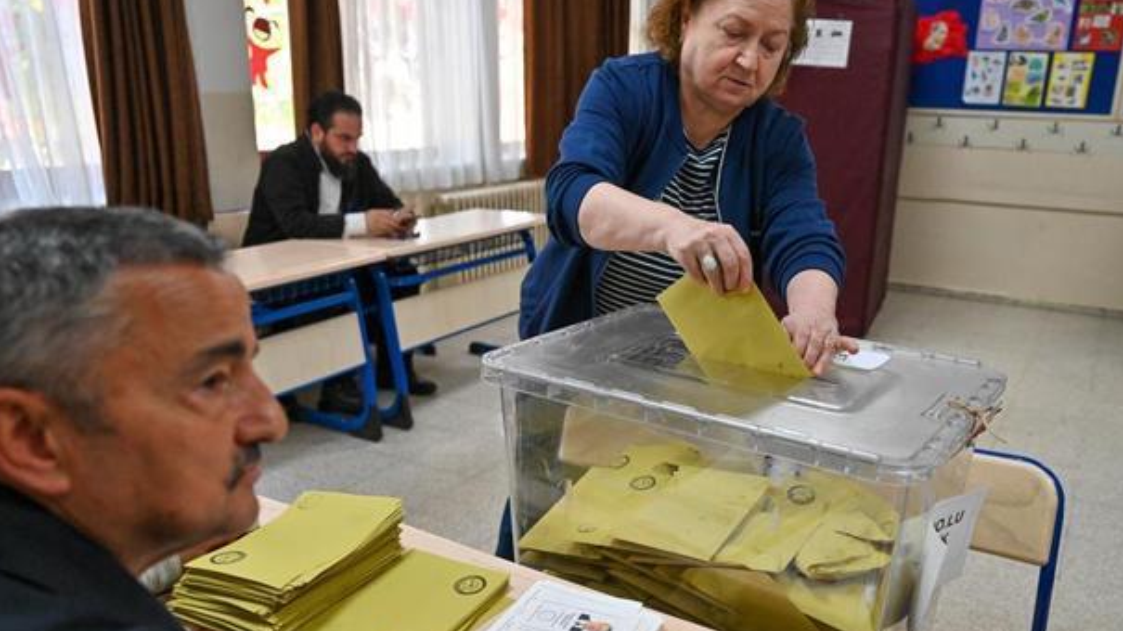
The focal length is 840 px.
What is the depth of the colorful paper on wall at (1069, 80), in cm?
494.9
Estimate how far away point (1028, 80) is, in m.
5.062
